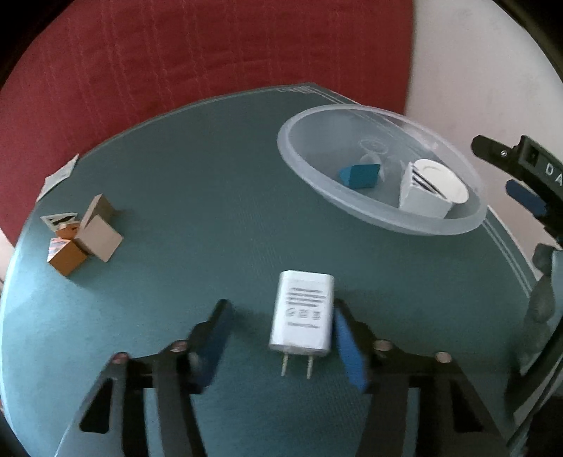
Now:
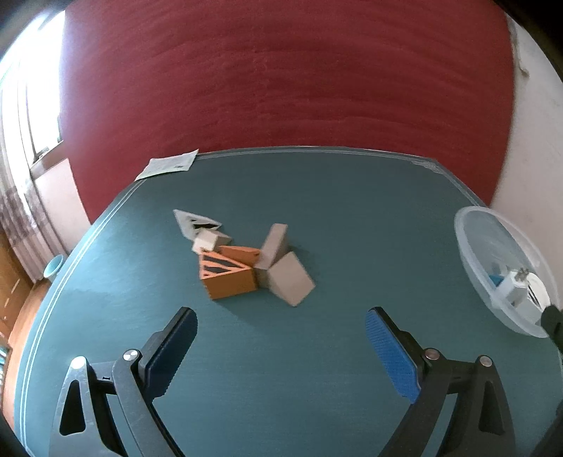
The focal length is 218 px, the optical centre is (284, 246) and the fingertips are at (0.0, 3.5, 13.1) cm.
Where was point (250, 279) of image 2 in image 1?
[77, 250]
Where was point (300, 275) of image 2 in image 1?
[109, 232]
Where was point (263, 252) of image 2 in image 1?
[81, 224]
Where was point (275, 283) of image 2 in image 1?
[88, 246]
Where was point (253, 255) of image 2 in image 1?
[71, 229]
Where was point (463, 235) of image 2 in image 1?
[287, 146]
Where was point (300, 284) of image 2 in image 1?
[110, 240]
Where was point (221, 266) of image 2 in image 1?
[57, 247]
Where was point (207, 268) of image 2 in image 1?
[51, 252]
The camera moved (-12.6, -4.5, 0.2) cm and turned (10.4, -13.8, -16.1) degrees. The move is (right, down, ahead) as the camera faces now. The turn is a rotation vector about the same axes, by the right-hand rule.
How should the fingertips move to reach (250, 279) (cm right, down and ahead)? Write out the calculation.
In image 1: (77, 250)
Lens distortion: too large to triangulate
Depth ≈ 17.5 cm
Right of the camera = (x − centre x) × depth / focal length = (250 − 284) × 17.5 / 218 = -2.7 cm
Down from the camera = (y − centre y) × depth / focal length = (279 − 246) × 17.5 / 218 = 2.6 cm
From the fingertips = (right, down, depth) − fingertips = (-2.7, 2.6, 17.5) − (0.0, 3.5, 13.1) = (-2.7, -0.9, 4.4) cm
Would the fingertips close on that exact spot? no
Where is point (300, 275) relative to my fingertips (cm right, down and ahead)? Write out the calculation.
In image 1: (109, 232)
Lens distortion: too large to triangulate
Depth ≈ 18.1 cm
Right of the camera = (x − centre x) × depth / focal length = (300 − 284) × 18.1 / 218 = 1.3 cm
Down from the camera = (y − centre y) × depth / focal length = (275 − 246) × 18.1 / 218 = 2.4 cm
From the fingertips = (right, down, depth) − fingertips = (1.3, 2.4, 18.1) − (0.0, 3.5, 13.1) = (1.3, -1.1, 5.0) cm
Would the fingertips close on that exact spot? no
